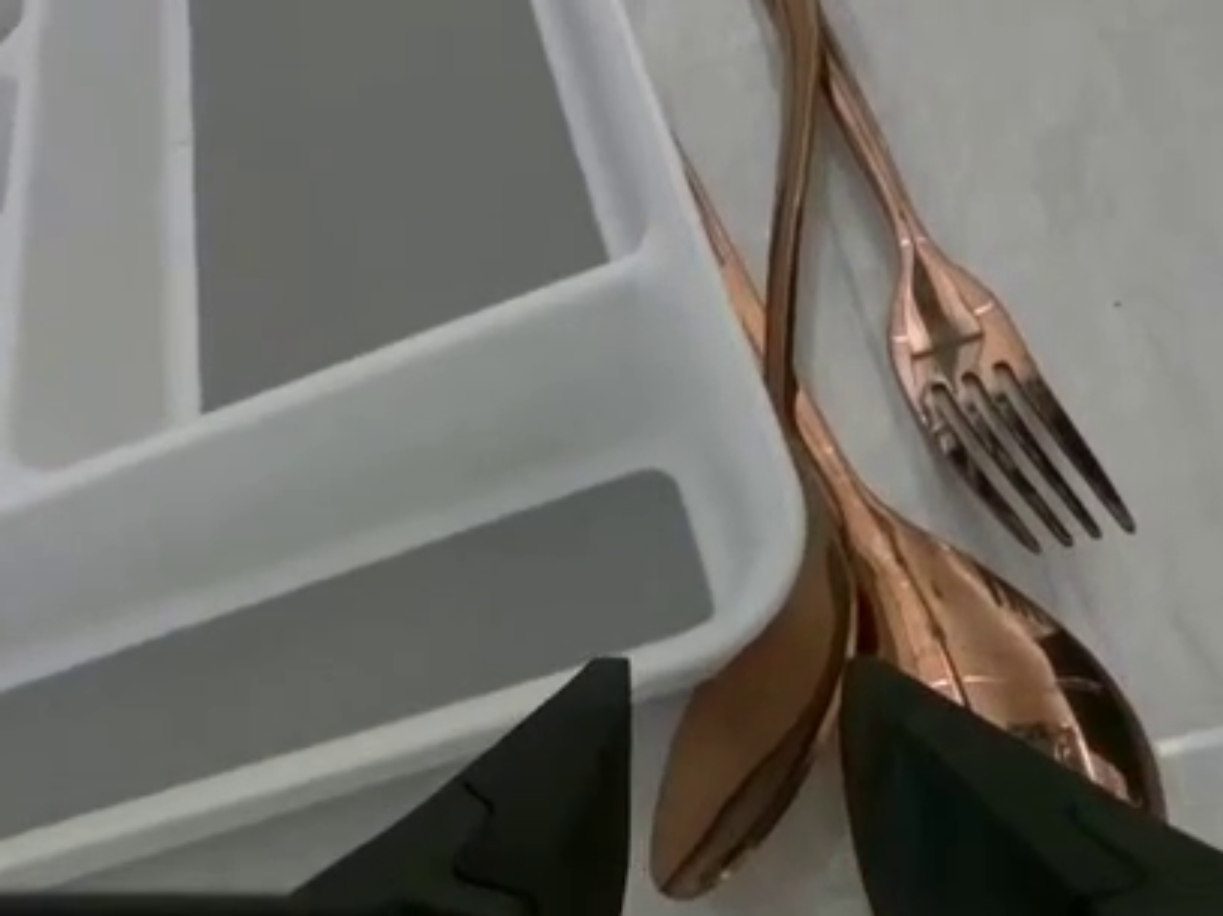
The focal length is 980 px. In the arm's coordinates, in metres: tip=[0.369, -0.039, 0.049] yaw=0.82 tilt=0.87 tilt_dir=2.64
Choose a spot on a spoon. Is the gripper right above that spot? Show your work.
Spoon: pixel (743, 767)
Going straight down, the gripper lands at: (774, 739)
Error right in the image ≈ -0.005 m
Error up in the image ≈ -0.003 m
Image right, in the arm's axes = (cos(yaw), sin(yaw)) = (cos(0.82), sin(0.82)) = (0.682, 0.731)
Image up, in the arm's axes = (-sin(yaw), cos(yaw)) = (-0.731, 0.682)
Move = error right × image right + error up × image up = -0.005 × (0.682, 0.731) + (-0.003) × (-0.731, 0.682) = (-0.001, -0.006) m
Goal = tip + move = (0.369, -0.039) + (-0.001, -0.006) = (0.368, -0.045) m
Distance to move = √((-0.001)² + (-0.006)²) = 0.006 m
Lined up (within 0.02 m)? 0.006 < 0.02, so yes
